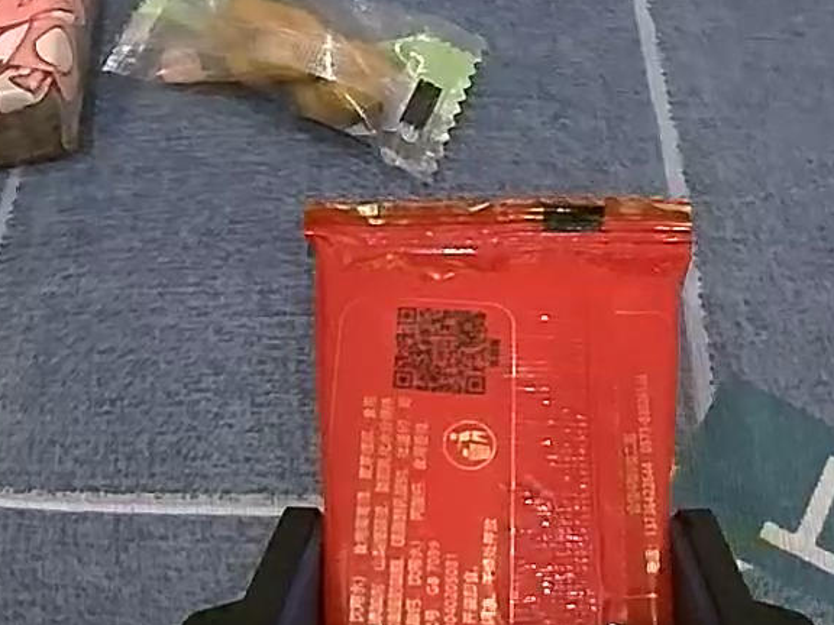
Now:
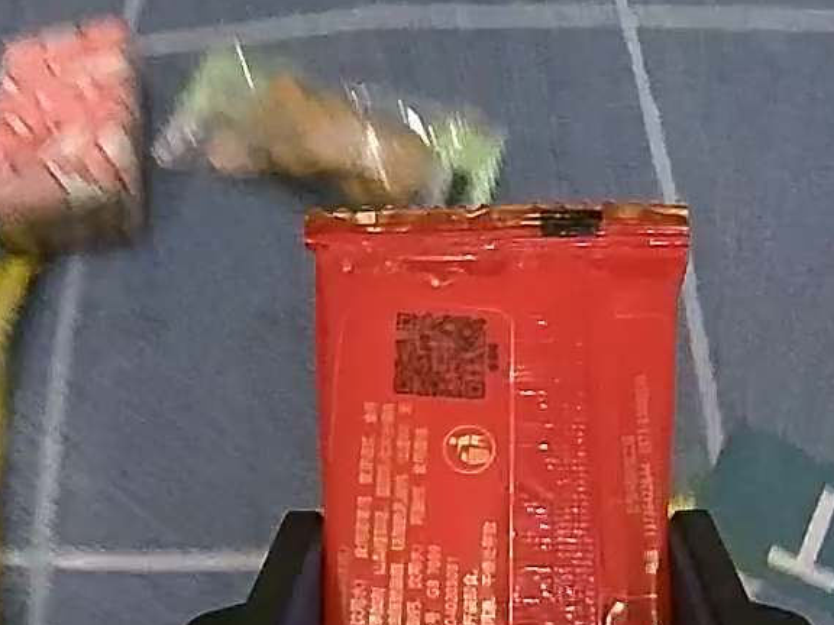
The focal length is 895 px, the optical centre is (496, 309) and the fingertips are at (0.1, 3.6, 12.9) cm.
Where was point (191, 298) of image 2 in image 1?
[127, 215]
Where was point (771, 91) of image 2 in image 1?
[787, 22]
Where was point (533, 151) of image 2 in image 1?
[514, 68]
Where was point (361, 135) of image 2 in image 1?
[321, 44]
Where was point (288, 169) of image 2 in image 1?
[242, 78]
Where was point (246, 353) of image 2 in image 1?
[181, 275]
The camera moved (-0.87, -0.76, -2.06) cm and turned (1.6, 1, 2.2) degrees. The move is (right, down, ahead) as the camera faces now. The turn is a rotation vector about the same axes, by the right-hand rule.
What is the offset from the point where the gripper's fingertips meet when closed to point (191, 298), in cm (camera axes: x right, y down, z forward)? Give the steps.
In image 1: (127, 215)
Lens distortion: too large to triangulate
Depth ≈ 17.2 cm
Right of the camera ≈ -6.1 cm
Down from the camera ≈ -0.2 cm
From the fingertips = (right, down, depth) - fingertips = (-6.1, -0.2, 17.2) - (0.1, 3.6, 12.9) = (-6.2, -3.8, 4.3) cm
If I closed now, would that point be between the fingertips? no
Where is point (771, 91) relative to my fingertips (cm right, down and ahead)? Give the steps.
In image 1: (787, 22)
Lens distortion: too large to triangulate
Depth ≈ 20.2 cm
Right of the camera ≈ 6.5 cm
Down from the camera ≈ -5.2 cm
From the fingertips = (right, down, depth) - fingertips = (6.5, -5.2, 20.2) - (0.1, 3.6, 12.9) = (6.4, -8.8, 7.3) cm
If I closed now, would that point be between the fingertips? no
